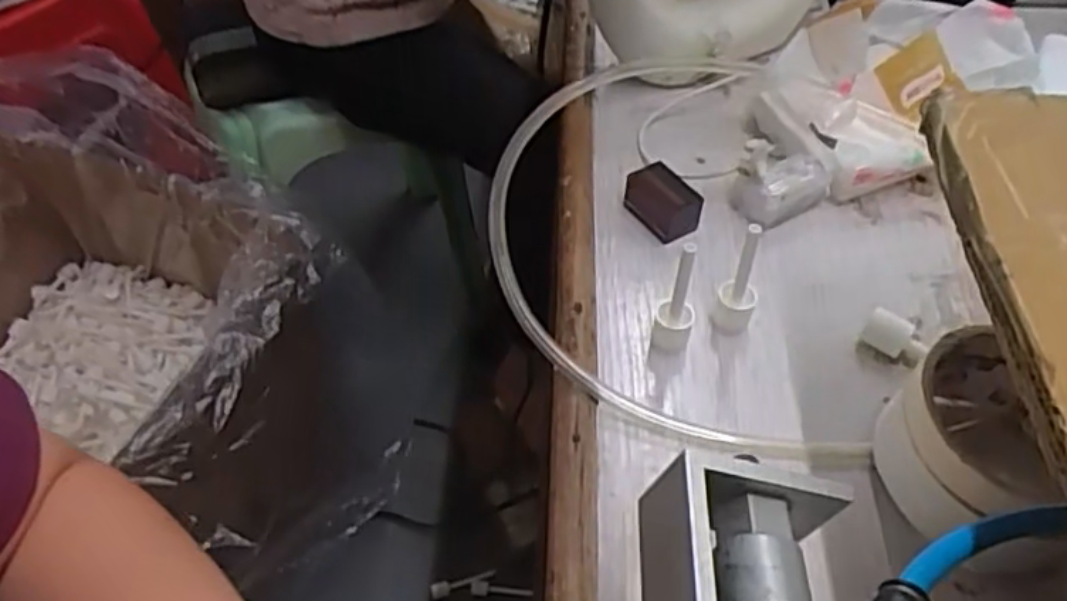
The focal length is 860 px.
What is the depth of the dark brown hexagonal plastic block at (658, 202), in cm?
46.8
